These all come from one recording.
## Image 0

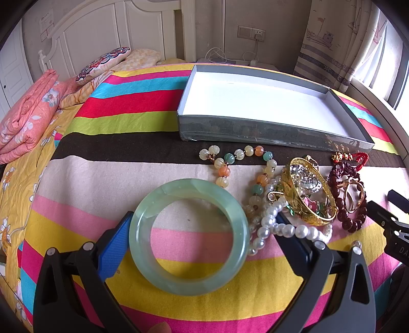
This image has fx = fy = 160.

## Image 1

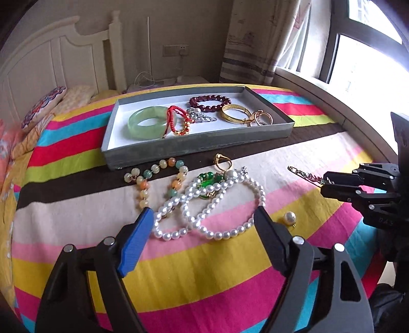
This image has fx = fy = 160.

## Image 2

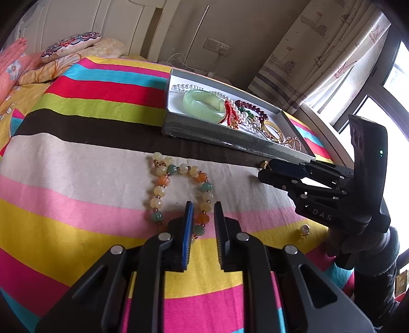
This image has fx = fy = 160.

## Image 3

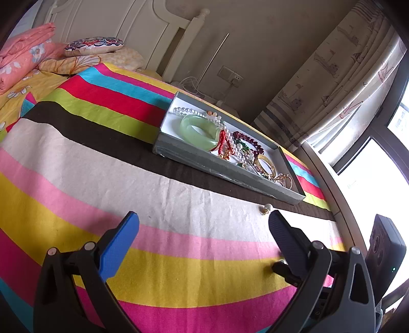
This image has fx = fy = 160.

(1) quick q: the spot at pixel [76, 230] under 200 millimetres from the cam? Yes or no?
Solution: yes
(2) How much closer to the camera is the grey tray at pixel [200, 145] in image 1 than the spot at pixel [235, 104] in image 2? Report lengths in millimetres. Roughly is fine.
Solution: 116
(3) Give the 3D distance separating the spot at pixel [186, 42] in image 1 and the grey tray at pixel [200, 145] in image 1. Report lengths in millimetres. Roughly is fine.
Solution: 1007
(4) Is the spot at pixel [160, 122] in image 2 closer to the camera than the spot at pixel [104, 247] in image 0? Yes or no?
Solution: no
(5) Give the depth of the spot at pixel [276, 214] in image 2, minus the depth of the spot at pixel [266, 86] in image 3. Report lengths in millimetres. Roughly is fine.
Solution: -808
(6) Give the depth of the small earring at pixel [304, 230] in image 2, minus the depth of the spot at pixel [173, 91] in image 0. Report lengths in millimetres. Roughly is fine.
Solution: -79
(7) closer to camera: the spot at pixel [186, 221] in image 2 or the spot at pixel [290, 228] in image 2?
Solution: spot at pixel [186, 221] in image 2
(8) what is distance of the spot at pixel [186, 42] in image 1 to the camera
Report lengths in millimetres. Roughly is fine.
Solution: 788
